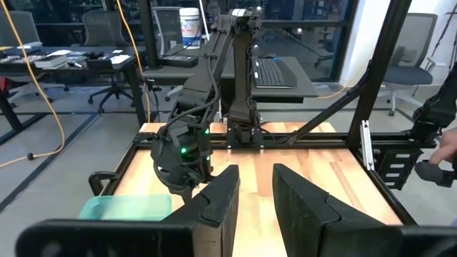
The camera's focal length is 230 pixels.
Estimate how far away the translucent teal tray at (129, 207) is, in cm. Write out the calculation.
Physical size ≈ 18.7 cm
Edge pixels: (83, 208), (171, 208)
Apparent size = 171 - 83 = 88 px
Distance from the camera = focal length * physical size / apparent size = 230 * 18.7 / 88 = 48.9 cm
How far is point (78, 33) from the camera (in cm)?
321.9
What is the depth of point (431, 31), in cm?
266.8
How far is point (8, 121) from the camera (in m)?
2.41
